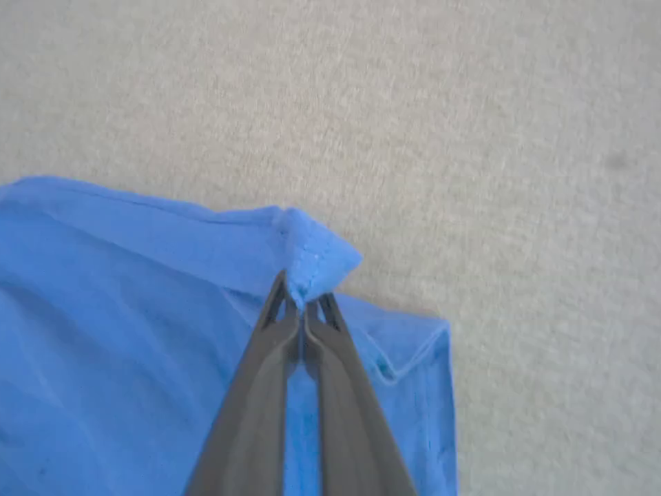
Which is nearer in depth, pixel (494, 242) or pixel (65, 149)?
Pixel (494, 242)
Less than 5 inches between the lens and the garment at (88, 309)?
No
Kindly provide the distance between pixel (466, 470) and the garment at (88, 309). Measure in inches.
8.0 inches
Estimate how far from the lens pixel (450, 186) is. Measure in inches.
7.1 inches
Camera distance of pixel (564, 429), in inches?
6.2 inches
